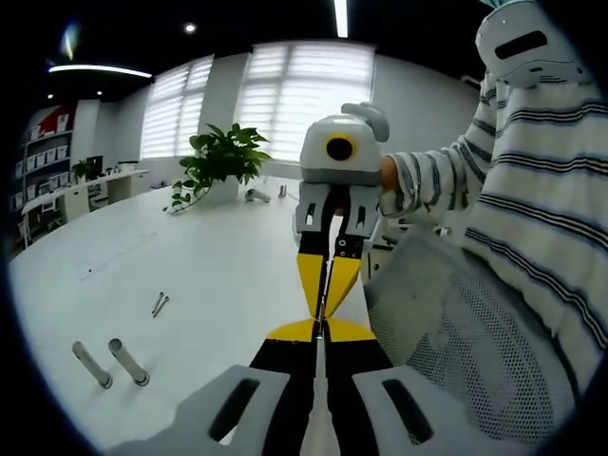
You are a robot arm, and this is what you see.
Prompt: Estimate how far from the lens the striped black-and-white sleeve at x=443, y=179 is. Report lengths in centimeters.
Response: 27 centimeters

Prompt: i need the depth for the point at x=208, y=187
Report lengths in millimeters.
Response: 716 millimeters

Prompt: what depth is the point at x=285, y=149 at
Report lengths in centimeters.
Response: 233 centimeters

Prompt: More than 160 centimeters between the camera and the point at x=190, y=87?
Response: yes

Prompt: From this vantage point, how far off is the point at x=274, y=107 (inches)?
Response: 86 inches

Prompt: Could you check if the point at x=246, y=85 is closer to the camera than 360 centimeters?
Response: yes

